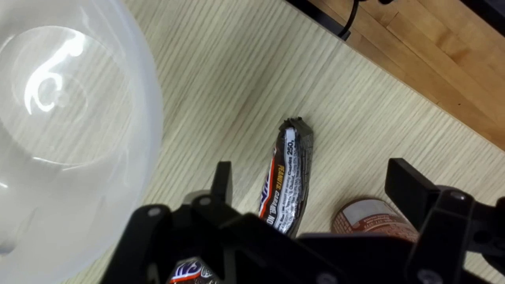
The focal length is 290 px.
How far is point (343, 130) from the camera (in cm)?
22.5
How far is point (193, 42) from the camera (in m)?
0.21
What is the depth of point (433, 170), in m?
0.23
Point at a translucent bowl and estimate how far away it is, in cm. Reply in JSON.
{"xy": [148, 118], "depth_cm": 15.0}
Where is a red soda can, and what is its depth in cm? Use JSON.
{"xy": [371, 219], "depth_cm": 20.2}
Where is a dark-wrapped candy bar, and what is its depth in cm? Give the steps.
Location: (284, 178)
Edge pixels: (269, 169), (309, 180)
Apparent span = sqrt((309 - 269)^2 + (180 - 169)^2) = 41 px
Real span ≈ 3.1 cm
Distance = focal length * real span / apparent span = 290 * 3.1 / 41 = 21.9 cm
